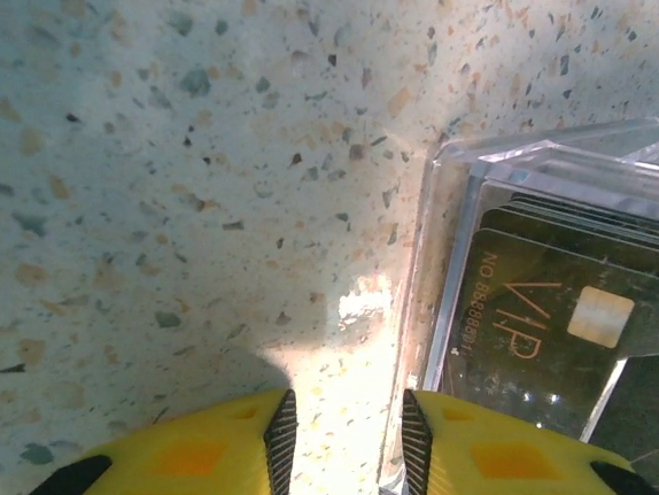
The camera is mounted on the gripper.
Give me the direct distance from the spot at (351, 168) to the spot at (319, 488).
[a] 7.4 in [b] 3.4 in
[b] 3.4 in
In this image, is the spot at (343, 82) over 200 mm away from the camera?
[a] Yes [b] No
[b] No
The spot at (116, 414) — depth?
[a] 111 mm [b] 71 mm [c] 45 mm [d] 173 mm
[b] 71 mm
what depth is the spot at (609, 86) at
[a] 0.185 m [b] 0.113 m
[b] 0.113 m
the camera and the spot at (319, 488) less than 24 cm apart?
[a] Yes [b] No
[a] Yes
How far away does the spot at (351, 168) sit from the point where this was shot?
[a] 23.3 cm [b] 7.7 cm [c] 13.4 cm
[b] 7.7 cm
